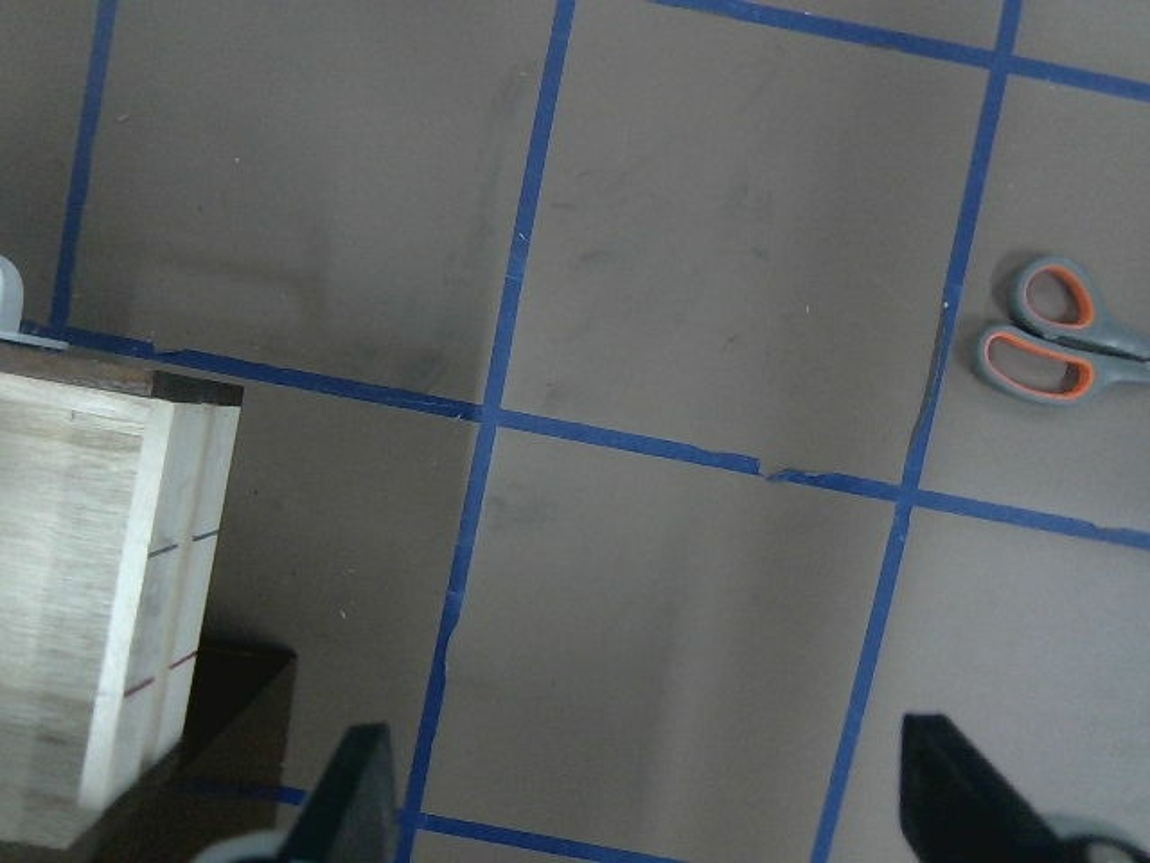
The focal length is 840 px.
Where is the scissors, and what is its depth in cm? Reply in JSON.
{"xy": [1100, 351], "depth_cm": 45.2}
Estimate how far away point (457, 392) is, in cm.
45.8
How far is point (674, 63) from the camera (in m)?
0.443
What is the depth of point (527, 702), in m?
0.474
